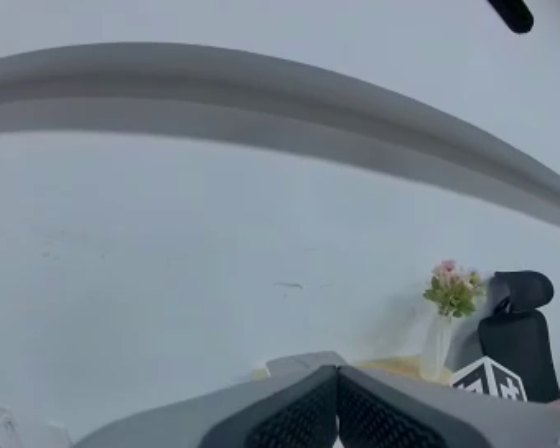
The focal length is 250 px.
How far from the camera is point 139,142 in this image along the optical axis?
62.2cm

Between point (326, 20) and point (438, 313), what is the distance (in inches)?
32.24

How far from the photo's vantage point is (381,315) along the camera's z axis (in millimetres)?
694

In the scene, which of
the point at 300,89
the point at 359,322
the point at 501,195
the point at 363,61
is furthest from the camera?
the point at 501,195

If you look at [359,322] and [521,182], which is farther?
[521,182]

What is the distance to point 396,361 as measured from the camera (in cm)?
67.9

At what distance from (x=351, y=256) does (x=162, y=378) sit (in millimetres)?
655

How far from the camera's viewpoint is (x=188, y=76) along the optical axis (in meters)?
0.61

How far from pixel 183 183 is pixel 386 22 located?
66.5cm

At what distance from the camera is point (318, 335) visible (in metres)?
0.67

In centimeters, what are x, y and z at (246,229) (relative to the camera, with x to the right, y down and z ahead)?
(-8.8, 1.4, 65.2)

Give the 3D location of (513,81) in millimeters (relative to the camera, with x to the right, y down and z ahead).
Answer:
(774, -535, 570)

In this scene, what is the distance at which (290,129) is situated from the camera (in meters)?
0.66

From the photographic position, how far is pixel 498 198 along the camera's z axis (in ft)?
2.46

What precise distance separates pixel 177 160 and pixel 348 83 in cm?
46.1

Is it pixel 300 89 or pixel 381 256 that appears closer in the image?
pixel 300 89

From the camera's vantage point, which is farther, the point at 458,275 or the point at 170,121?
the point at 170,121

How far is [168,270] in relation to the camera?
24.89 inches

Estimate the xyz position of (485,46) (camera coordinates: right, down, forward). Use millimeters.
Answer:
(633, -618, 553)

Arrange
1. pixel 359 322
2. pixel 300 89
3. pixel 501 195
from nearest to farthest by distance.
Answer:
pixel 300 89
pixel 359 322
pixel 501 195

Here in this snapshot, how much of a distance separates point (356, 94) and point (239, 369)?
0.81 metres

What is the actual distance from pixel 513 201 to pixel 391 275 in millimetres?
693

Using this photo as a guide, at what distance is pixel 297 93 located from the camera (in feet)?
2.10
